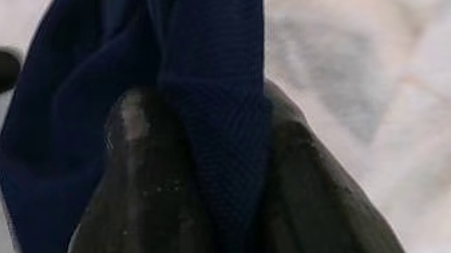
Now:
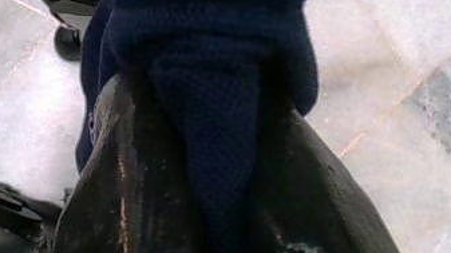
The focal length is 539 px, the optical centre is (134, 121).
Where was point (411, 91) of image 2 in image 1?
hidden
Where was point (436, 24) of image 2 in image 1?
out of view
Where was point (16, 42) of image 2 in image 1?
out of view
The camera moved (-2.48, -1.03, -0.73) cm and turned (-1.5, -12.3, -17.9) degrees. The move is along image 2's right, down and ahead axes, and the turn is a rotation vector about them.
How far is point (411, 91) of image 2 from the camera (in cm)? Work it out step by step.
In image 1: hidden, so can't triangulate
Depth: about 78.3 cm
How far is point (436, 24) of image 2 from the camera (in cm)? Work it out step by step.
In image 1: out of view, so can't triangulate
Depth: about 79.6 cm
